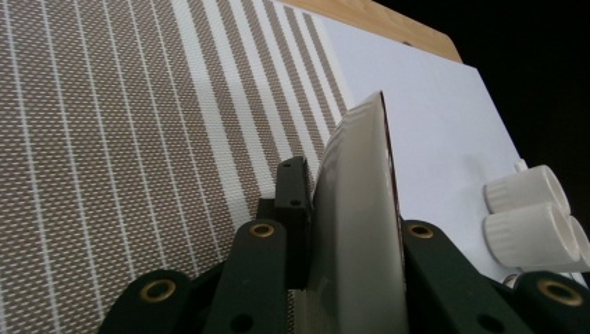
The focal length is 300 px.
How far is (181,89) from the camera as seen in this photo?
0.165 metres

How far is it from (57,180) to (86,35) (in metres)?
0.073

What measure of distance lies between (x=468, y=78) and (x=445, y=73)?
10.4 cm

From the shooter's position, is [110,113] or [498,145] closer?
[110,113]

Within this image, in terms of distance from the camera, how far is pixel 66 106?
12.7 centimetres

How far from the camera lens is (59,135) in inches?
4.80

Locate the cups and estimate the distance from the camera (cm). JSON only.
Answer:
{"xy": [532, 215], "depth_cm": 31.4}

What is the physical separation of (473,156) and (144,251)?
431mm

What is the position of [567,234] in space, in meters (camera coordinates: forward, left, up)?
(0.331, -0.300, -0.074)

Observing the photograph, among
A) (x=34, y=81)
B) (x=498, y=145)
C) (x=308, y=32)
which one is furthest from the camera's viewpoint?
(x=498, y=145)

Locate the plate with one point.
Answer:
(358,209)

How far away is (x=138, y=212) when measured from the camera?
13.1 cm

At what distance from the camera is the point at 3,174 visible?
0.108 metres

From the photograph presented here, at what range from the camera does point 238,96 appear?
18.9 centimetres

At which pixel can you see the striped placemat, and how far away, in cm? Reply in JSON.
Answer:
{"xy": [125, 139], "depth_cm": 13.8}

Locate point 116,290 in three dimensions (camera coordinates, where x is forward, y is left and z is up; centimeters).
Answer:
(11.7, 7.0, -4.8)

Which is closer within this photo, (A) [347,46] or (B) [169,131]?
(B) [169,131]

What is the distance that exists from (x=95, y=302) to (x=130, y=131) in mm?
73

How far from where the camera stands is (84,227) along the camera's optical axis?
0.117m

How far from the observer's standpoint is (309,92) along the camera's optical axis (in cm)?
23.6
